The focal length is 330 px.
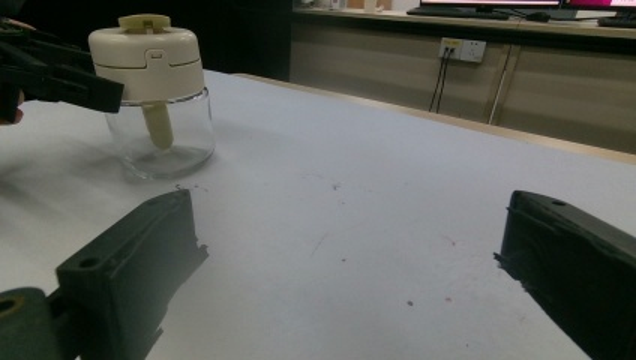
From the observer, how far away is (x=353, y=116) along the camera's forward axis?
17.01 inches

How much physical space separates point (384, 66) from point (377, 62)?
0.04m

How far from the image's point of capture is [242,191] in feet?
0.88

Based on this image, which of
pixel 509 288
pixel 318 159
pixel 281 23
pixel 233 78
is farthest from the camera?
pixel 281 23

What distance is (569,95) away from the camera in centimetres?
122.5

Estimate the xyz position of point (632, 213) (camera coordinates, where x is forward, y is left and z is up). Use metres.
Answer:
(0.254, -0.247, -0.027)

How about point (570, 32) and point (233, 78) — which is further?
point (570, 32)

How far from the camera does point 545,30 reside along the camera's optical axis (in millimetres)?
1186

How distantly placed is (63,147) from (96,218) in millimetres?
155

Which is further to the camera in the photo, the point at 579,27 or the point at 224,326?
the point at 579,27

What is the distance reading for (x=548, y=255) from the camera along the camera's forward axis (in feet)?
0.23

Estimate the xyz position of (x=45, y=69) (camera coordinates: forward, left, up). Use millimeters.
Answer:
(207, 174, 70)

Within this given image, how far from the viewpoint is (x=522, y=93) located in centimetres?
130.3

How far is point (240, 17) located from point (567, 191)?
124.4 cm

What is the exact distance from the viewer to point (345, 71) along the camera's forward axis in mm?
1598

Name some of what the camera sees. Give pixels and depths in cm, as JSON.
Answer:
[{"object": "jar", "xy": [153, 96], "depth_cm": 24.5}]

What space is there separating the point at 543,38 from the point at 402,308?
1.44 meters

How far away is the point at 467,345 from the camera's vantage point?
0.507 ft
